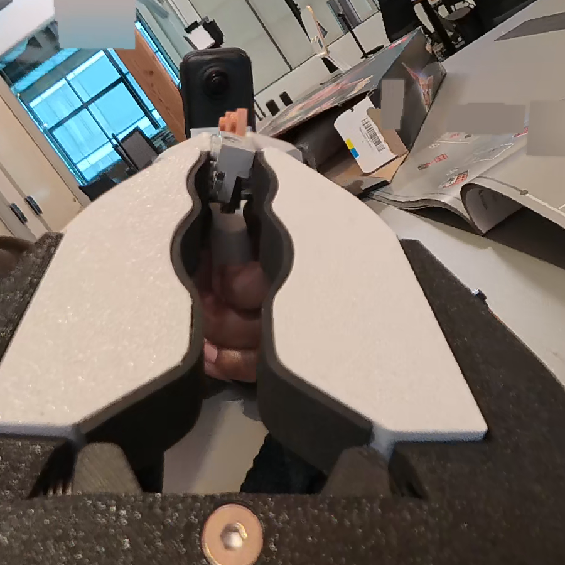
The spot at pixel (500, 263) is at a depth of 27 cm.
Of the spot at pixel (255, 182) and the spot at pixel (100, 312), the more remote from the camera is the spot at pixel (255, 182).
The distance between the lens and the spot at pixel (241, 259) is 25 cm.
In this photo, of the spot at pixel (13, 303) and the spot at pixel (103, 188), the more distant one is the spot at pixel (103, 188).
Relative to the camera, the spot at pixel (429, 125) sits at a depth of 54 cm.
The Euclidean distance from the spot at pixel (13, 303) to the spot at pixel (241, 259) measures 17 cm.
